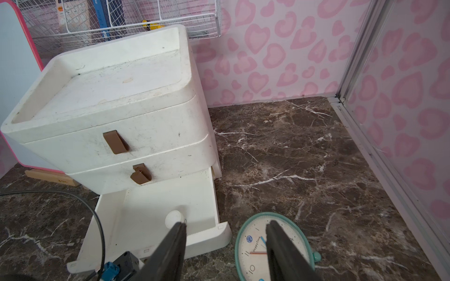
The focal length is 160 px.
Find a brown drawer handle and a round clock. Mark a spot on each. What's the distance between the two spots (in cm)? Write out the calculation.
Brown drawer handle: pixel (116, 142), depth ≈ 23.3 cm
Round clock: pixel (250, 251), depth ≈ 26.8 cm
Offset in the image plane ≈ 26.8 cm
Depth offset = 26.8 - 23.3 = 3.5 cm
Straight-line distance = sqrt(offset in the image plane^2 + depth offset^2) = sqrt(26.8^2 + 3.5^2) = 27.0 cm
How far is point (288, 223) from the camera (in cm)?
27.8
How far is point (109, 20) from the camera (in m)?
0.342
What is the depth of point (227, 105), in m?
0.619
